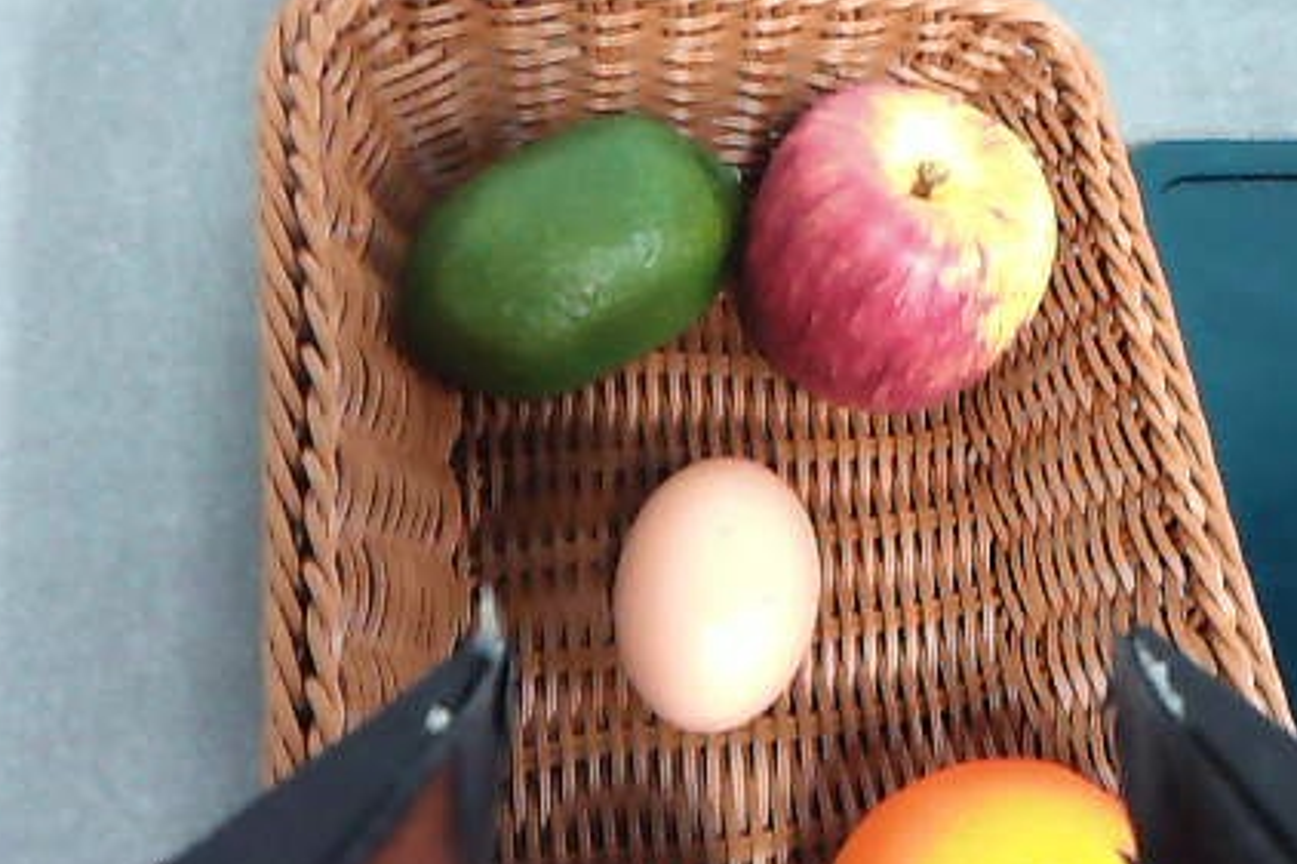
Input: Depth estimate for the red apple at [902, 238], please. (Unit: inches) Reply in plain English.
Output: Maybe 11.7 inches.
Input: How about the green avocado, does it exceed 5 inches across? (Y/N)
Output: N.
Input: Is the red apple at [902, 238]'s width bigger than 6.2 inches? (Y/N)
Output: N.
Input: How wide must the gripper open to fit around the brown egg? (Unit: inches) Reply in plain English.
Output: 1.6 inches or so.
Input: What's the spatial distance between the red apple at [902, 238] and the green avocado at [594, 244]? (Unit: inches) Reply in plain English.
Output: That's roughly 2.6 inches.
